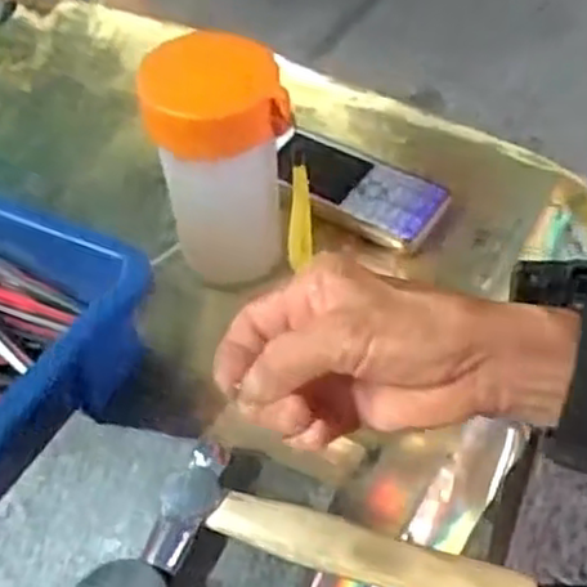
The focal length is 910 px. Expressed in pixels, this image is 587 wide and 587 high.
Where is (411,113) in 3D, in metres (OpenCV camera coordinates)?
(0.080, -0.121, 0.623)

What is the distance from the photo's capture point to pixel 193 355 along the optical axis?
52.6cm

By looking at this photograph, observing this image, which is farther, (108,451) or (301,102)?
(301,102)

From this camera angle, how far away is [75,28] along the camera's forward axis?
2.328 feet

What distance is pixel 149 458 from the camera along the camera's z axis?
395 mm

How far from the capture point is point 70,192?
1.948 feet

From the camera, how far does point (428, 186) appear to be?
1.853ft

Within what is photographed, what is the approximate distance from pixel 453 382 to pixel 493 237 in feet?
0.733

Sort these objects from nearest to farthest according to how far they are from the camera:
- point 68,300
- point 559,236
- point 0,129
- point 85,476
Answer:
point 85,476 → point 68,300 → point 559,236 → point 0,129

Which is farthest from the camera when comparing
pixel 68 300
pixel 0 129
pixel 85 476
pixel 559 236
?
pixel 0 129

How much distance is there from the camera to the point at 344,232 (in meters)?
0.557

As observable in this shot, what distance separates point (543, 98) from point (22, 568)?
1275 mm

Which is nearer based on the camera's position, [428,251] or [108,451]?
[108,451]

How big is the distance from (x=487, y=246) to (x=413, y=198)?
0.183 ft

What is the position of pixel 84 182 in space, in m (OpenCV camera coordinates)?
(-0.136, -0.072, 0.603)

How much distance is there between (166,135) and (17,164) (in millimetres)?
191

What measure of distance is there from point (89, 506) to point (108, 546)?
0.071ft

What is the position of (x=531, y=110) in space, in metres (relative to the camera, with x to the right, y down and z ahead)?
(0.377, -0.290, 1.449)

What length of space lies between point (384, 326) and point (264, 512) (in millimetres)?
93

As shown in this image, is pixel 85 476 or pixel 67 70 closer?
pixel 85 476

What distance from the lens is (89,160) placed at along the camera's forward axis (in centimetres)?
61.6

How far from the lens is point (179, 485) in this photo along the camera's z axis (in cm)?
36.4

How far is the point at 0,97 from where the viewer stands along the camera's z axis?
2.159 ft
